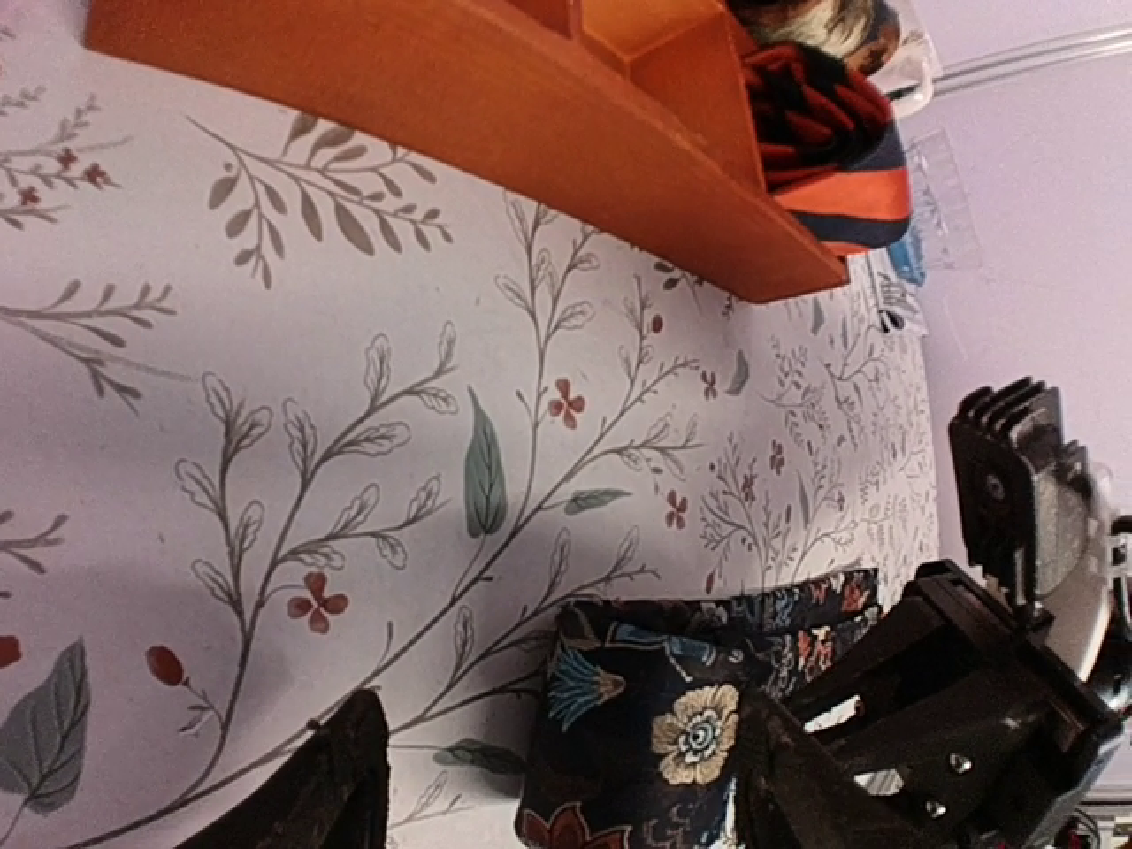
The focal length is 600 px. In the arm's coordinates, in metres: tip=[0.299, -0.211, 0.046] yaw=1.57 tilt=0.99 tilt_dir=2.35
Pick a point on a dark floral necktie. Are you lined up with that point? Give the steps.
Dark floral necktie: at (648, 736)
Spot straight below the gripper: (418, 675)
Offset right in the picture ≈ 0.025 m
Offset up in the picture ≈ -0.010 m
Picture right, in the arm's axes = (cos(yaw), sin(yaw)) = (cos(1.57), sin(1.57)) = (0.001, 1.000)
Picture up, in the arm's axes = (-sin(yaw), cos(yaw)) = (-1.000, 0.001)
Move = offset right * picture right + offset up * picture up = 0.025 * (0.001, 1.000) + (-0.010) * (-1.000, 0.001) = (0.010, 0.025) m
New position = tip + move = (0.299, -0.211) + (0.010, 0.025) = (0.309, -0.186) m
Length of the move = sqrt(0.010^2 + 0.025^2) = 0.027 m
Lined up (within 0.02 m)? 0.027 >= 0.02, so no
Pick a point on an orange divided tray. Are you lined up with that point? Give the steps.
Orange divided tray: at (441, 124)
Spot straight below the gripper: (418, 675)
Offset right in the picture ≈ -0.012 m, after correcting for the viewing angle (in raw pixels, the point is right of the landing spot)
Offset up in the picture ≈ 0.123 m
Picture right, in the arm's axes = (cos(yaw), sin(yaw)) = (cos(1.57), sin(1.57)) = (0.001, 1.000)
Picture up, in the arm's axes = (-sin(yaw), cos(yaw)) = (-1.000, 0.001)
Move = offset right * picture right + offset up * picture up = -0.012 * (0.001, 1.000) + 0.123 * (-1.000, 0.001) = (-0.123, -0.012) m
New position = tip + move = (0.299, -0.211) + (-0.123, -0.012) = (0.176, -0.223) m
Length of the move = sqrt((-0.123)^2 + (-0.012)^2) = 0.124 m
Lined up (within 0.02 m)? 0.124 >= 0.02, so no
